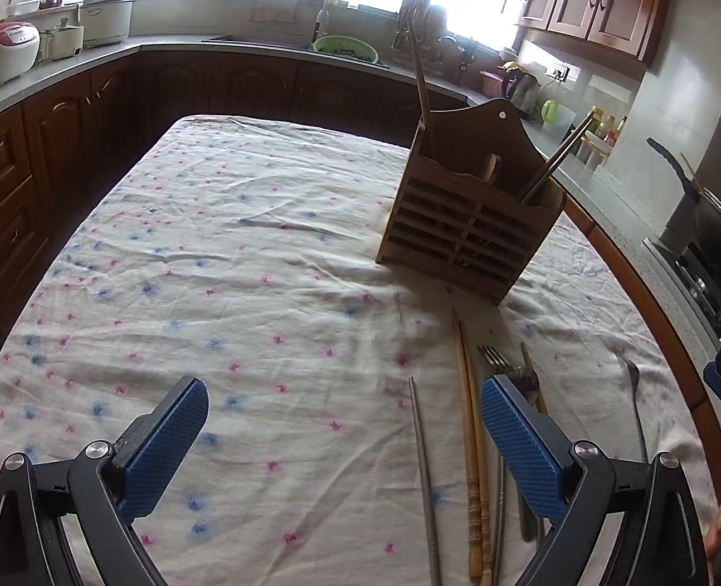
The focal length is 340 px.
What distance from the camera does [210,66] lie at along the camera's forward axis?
3.484 ft

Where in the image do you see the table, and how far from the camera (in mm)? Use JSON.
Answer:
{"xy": [224, 261], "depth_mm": 281}

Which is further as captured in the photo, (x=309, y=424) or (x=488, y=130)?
(x=488, y=130)

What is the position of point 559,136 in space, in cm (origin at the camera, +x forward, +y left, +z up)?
(117.8, -86.2, 65.4)

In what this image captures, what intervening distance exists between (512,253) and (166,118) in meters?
1.50

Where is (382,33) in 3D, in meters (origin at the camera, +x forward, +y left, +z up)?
(1.425, -0.138, 1.355)

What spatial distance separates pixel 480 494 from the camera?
7.61 inches

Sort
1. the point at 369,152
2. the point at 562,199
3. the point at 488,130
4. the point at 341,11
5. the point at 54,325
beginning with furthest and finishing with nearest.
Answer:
the point at 341,11 > the point at 369,152 > the point at 488,130 > the point at 562,199 > the point at 54,325

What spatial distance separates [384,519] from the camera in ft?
0.56

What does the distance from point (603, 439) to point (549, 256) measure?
0.29 metres

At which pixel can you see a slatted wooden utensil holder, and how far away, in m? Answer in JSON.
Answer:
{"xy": [471, 216], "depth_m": 0.287}

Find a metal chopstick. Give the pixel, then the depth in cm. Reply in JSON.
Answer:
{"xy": [426, 495], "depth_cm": 18.8}

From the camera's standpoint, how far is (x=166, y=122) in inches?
47.11

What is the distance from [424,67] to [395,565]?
1.88 m

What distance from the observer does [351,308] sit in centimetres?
28.4

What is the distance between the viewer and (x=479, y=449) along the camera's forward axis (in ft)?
0.71

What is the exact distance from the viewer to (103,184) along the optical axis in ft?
3.40

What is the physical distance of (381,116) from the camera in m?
1.30

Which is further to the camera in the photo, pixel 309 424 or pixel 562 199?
pixel 562 199

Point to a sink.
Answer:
(268,39)

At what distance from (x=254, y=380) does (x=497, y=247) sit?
240 mm
